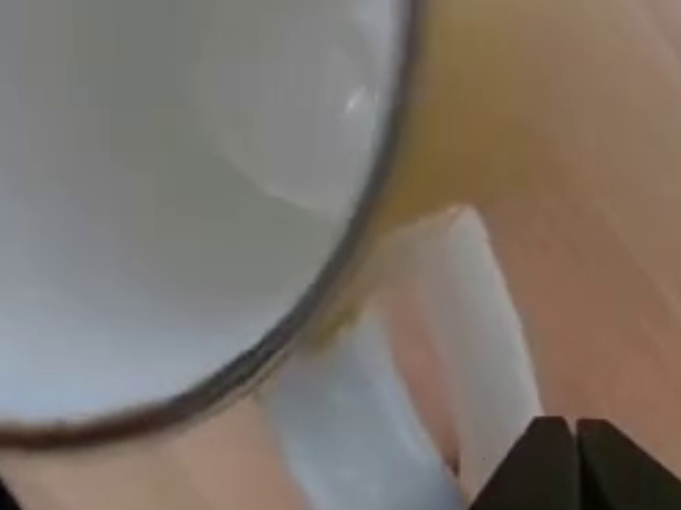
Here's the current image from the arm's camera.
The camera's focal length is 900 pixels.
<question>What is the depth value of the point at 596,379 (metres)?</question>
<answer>0.186 metres.</answer>
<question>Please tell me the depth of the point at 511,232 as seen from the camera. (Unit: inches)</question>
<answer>7.4 inches.</answer>
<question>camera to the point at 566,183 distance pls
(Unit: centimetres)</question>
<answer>18.3 centimetres.</answer>
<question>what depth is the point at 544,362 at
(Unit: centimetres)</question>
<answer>19.0 centimetres.</answer>
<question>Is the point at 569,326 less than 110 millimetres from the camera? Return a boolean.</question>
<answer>False</answer>
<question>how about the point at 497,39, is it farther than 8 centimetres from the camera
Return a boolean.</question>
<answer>True</answer>
